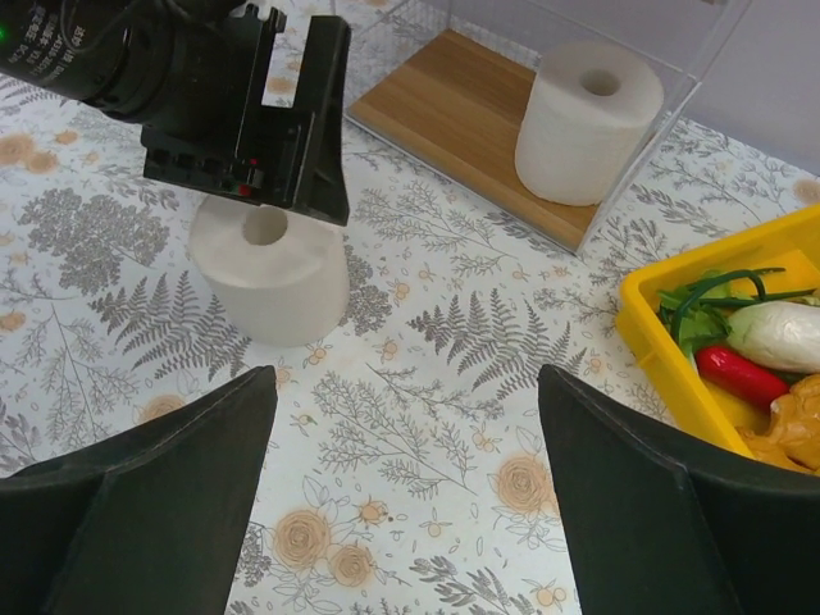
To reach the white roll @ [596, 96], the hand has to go right.
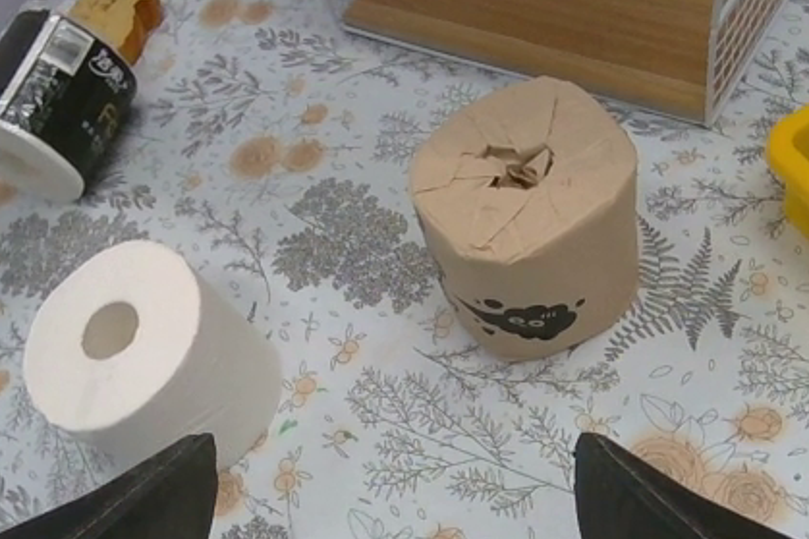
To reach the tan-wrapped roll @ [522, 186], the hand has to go right.
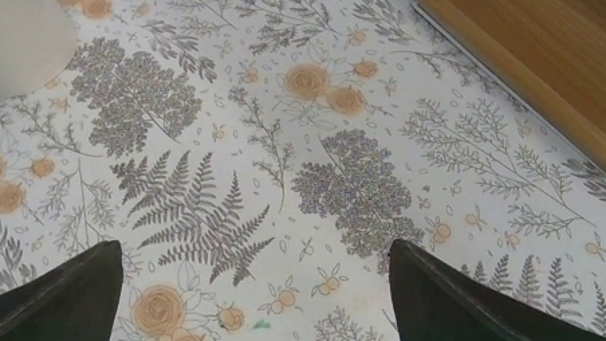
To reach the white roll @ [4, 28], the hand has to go left.
